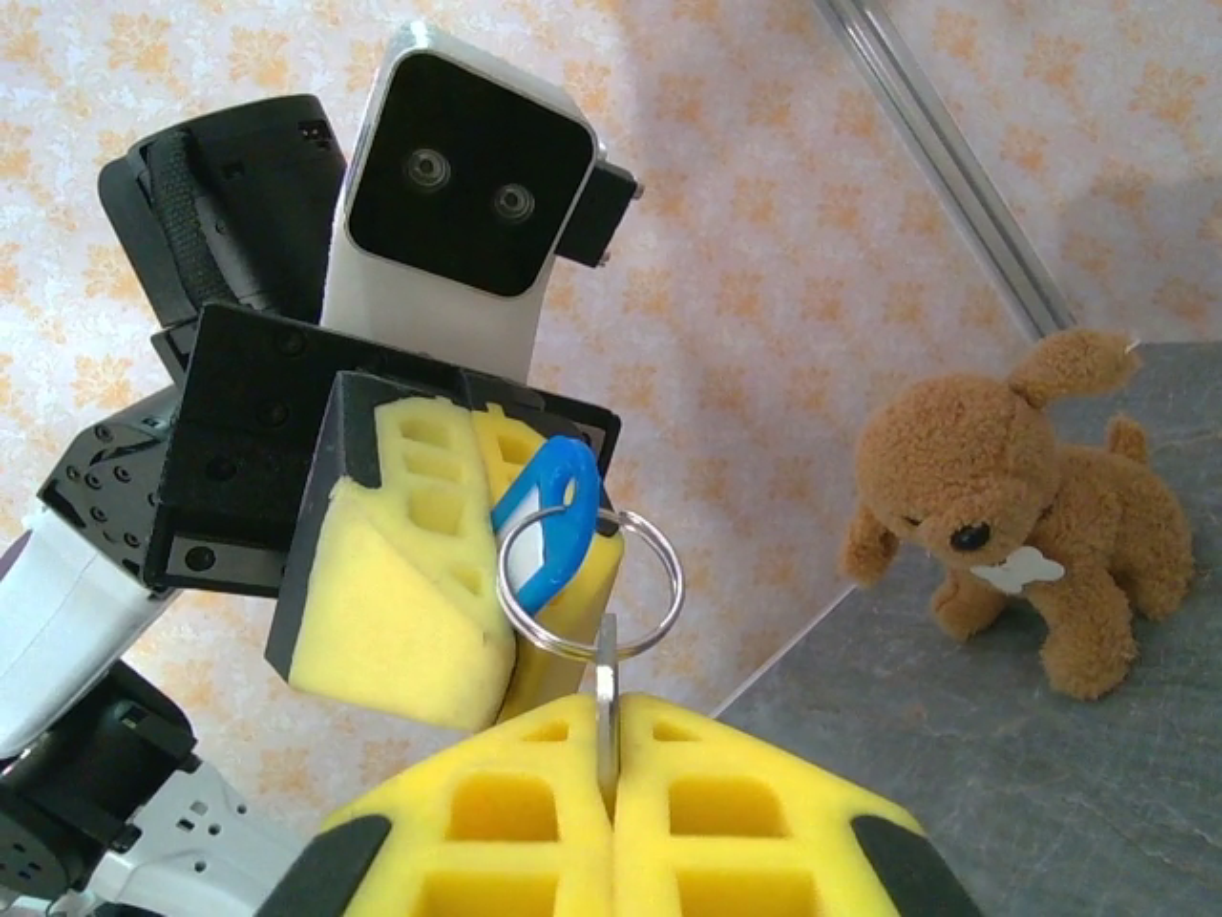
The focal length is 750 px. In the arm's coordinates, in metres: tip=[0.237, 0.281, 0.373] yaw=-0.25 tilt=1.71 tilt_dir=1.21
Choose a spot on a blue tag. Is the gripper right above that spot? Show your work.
Blue tag: pixel (548, 553)
Spot straight below the gripper: below the picture
Error right in the picture ≈ 0.004 m
Error up in the picture ≈ 0.014 m
Picture right, in the arm's axes = (cos(yaw), sin(yaw)) = (cos(-0.25), sin(-0.25)) = (0.969, -0.247)
Picture up, in the arm's axes = (-sin(yaw), cos(yaw)) = (0.247, 0.969)
Move = error right * picture right + error up * picture up = 0.004 * (0.969, -0.247) + 0.014 * (0.247, 0.969) = (0.007, 0.013) m
New position = tip + move = (0.237, 0.281) + (0.007, 0.013) = (0.244, 0.294) m
Length of the move = sqrt(0.007^2 + 0.013^2) = 0.015 m
Lined up (within 0.02 m)? 0.015 < 0.02, so yes
